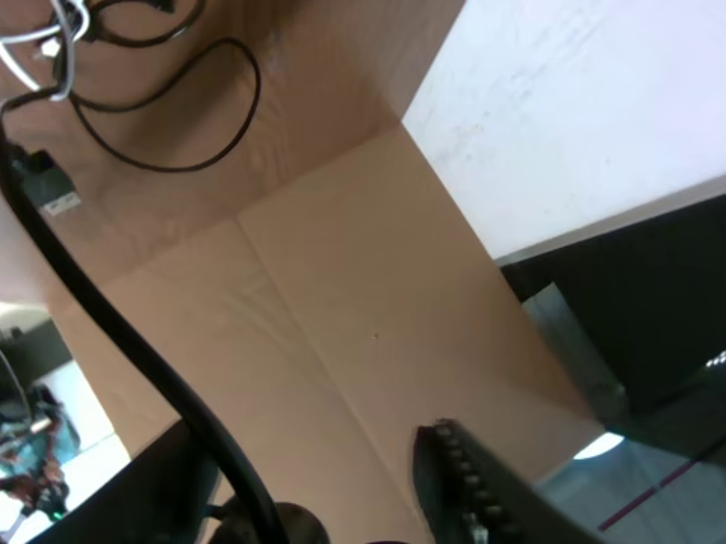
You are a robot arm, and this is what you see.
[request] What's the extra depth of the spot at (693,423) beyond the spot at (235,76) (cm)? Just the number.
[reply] 38.4
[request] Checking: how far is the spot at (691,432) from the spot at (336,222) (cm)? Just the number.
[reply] 75.1
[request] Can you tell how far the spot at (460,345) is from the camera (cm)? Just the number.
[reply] 101.8
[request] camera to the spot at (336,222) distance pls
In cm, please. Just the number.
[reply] 101.3
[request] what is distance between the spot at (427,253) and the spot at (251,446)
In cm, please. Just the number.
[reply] 52.3
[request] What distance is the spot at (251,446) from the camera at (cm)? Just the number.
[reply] 94.3
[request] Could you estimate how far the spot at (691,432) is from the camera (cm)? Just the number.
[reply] 92.0
